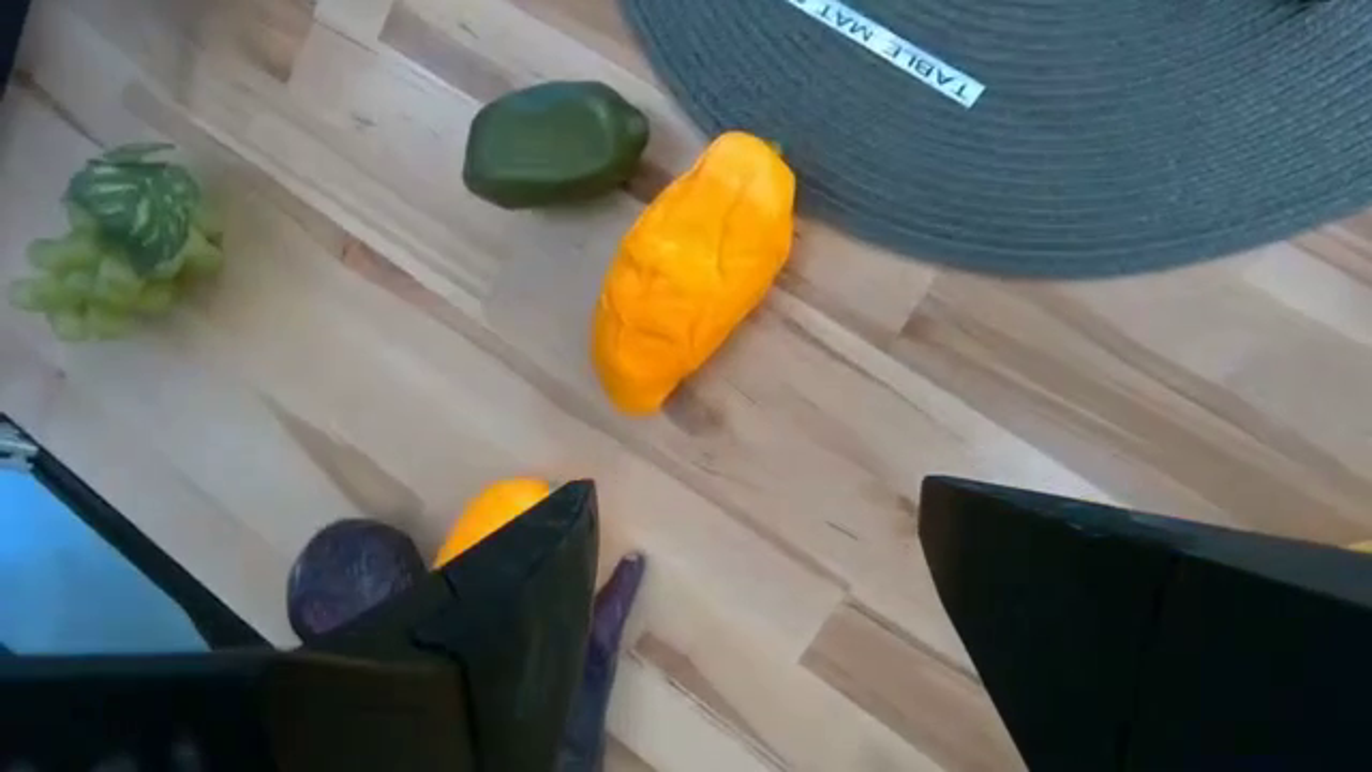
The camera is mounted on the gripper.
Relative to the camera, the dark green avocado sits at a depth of 27 cm.
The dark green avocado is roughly 5 cm across.
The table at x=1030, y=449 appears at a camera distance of 27 cm.
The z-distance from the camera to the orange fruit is 25 cm.
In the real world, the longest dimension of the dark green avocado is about 7 cm.
